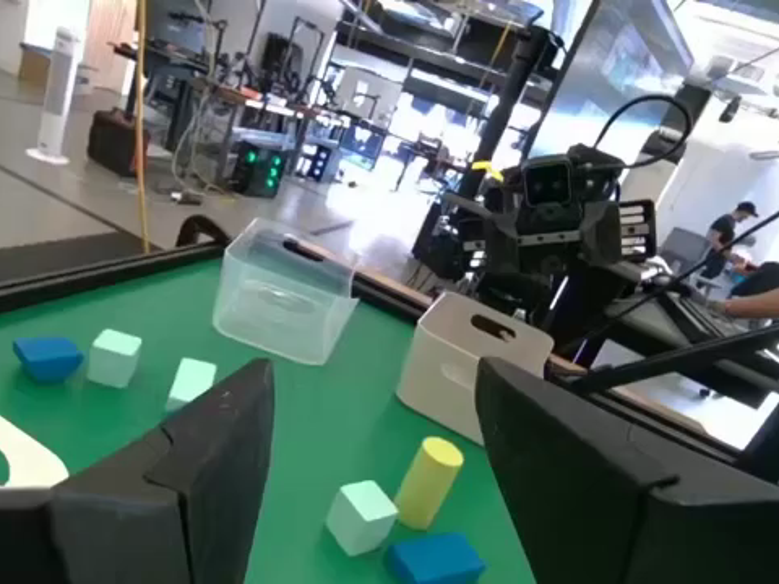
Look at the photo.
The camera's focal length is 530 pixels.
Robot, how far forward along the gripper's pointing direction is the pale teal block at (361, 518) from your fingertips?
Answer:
6.2 in
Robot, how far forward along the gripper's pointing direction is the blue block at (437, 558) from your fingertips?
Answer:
6.3 in
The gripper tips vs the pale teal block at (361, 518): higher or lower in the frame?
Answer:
Higher
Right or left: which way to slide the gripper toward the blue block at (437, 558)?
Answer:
Right
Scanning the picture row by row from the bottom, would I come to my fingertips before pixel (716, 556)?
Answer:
No
